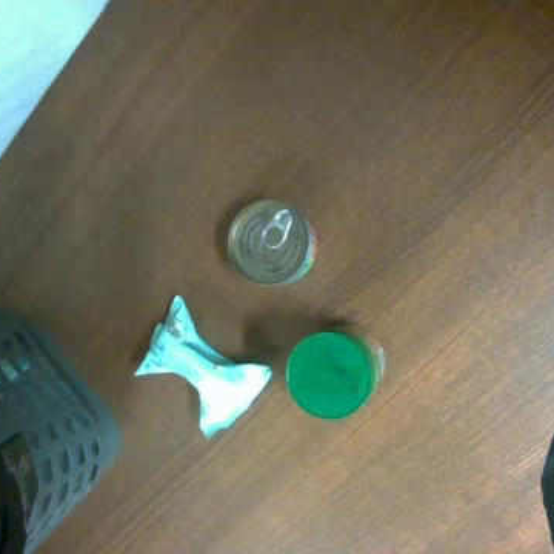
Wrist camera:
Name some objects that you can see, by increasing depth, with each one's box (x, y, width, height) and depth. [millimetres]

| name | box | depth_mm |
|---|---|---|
| green lidded container | [286, 329, 99, 90] | 372 |
| metal tin can | [228, 200, 89, 86] | 443 |
| light blue candy wrapper | [135, 297, 136, 142] | 446 |

